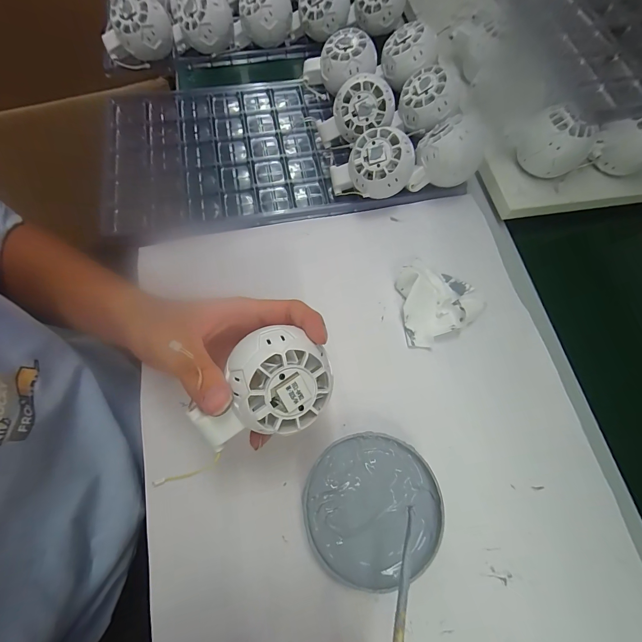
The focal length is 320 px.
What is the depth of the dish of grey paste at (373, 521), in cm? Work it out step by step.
Edges: (372, 432), (372, 592)
Real size ≈ 12.0 cm
Size in the image = 592 - 432 = 160 px
Distance = focal length × real size / size in the image = 320 × 12.0 / 160 = 24.0 cm
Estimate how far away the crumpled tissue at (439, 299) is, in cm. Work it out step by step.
Edges: (402, 304), (485, 304)
Real size ≈ 7.6 cm
Size in the image = 485 - 402 = 83 px
Distance = focal length × real size / size in the image = 320 × 7.6 / 83 = 29.3 cm
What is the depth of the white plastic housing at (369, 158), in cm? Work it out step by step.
Edges: (330, 168), (414, 168)
Real size ≈ 8.4 cm
Size in the image = 414 - 330 = 84 px
Distance = focal length × real size / size in the image = 320 × 8.4 / 84 = 32.0 cm
